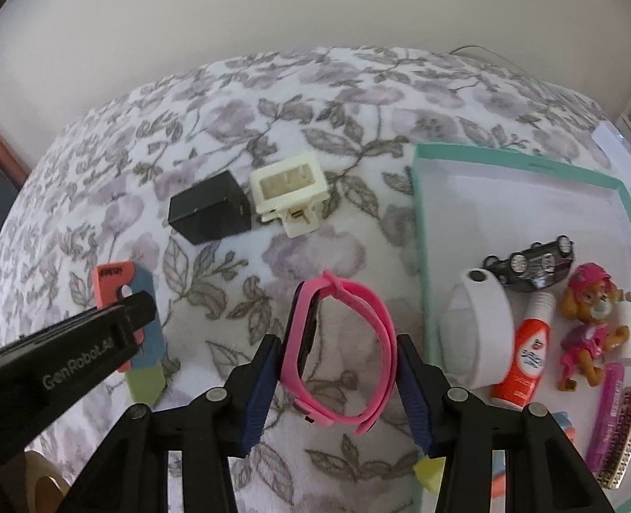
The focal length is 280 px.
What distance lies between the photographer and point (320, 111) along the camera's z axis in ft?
0.84

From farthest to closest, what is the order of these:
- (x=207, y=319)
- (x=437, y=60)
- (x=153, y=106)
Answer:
(x=153, y=106) → (x=437, y=60) → (x=207, y=319)

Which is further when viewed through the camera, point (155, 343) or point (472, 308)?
point (155, 343)

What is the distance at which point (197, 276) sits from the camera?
0.645ft

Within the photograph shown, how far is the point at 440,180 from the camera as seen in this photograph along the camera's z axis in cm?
19.6

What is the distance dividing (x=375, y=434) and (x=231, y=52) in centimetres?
56.3

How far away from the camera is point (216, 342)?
0.564 ft

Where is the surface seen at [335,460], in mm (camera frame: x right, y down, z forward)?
(9, 115, 129)

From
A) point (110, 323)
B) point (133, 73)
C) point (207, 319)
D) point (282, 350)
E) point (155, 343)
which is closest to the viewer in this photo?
point (110, 323)

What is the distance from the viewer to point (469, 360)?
10.3 centimetres

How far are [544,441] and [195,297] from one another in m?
0.21

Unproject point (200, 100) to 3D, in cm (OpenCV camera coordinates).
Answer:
(-16.1, -21.5, 32.2)

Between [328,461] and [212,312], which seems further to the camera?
[212,312]

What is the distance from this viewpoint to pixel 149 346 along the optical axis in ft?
0.48

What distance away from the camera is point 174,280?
0.20 m

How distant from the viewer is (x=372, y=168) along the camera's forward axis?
0.705ft

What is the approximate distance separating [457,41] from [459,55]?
25 millimetres

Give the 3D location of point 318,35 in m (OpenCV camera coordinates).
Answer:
(-0.002, -0.353, 0.347)

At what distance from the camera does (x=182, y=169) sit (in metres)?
0.25

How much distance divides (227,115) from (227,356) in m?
0.26

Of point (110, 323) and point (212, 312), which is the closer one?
point (110, 323)

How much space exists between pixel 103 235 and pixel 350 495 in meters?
0.32

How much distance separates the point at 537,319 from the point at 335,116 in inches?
9.51
